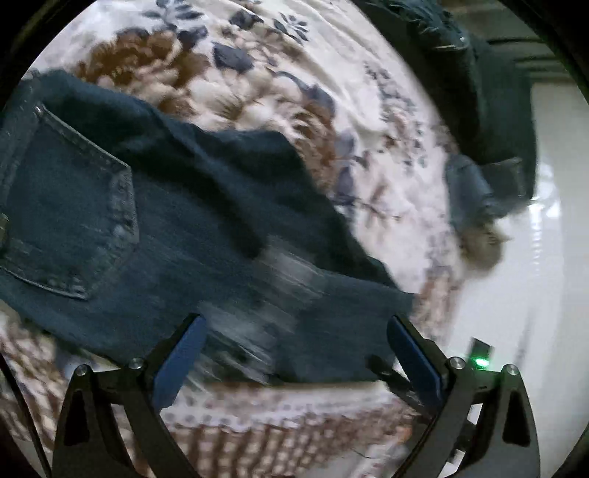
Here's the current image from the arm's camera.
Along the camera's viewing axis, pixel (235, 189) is 16.8 cm out.
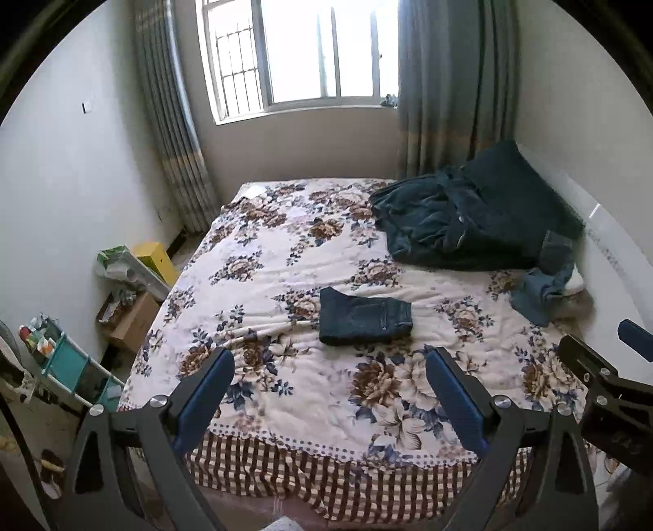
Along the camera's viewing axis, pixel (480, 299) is 86.0 cm out.
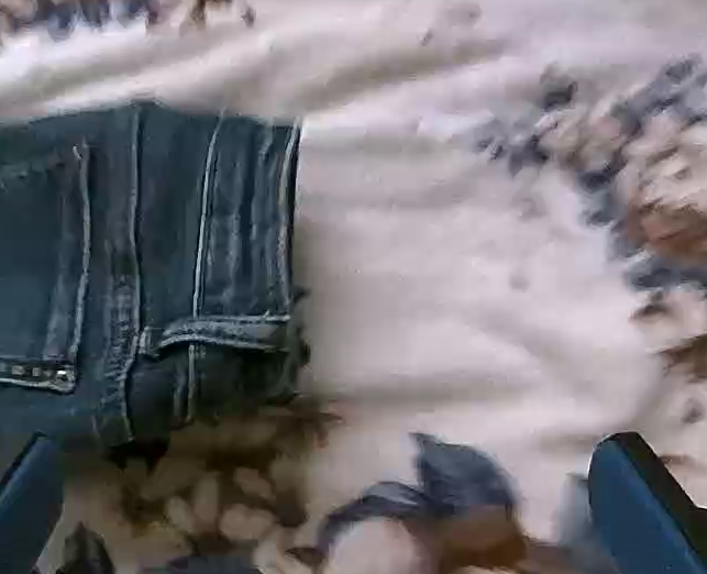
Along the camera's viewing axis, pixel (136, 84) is 24.6 cm out.
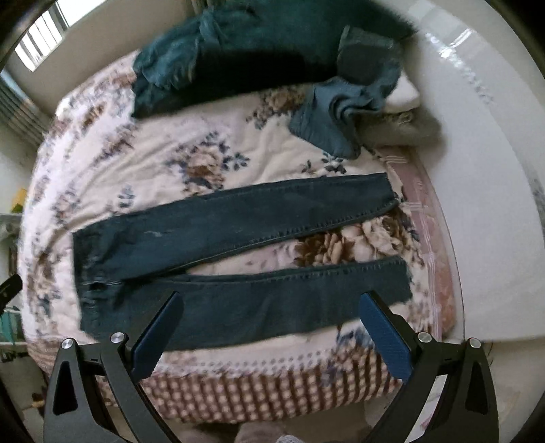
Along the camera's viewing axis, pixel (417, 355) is 6.3 cm out.
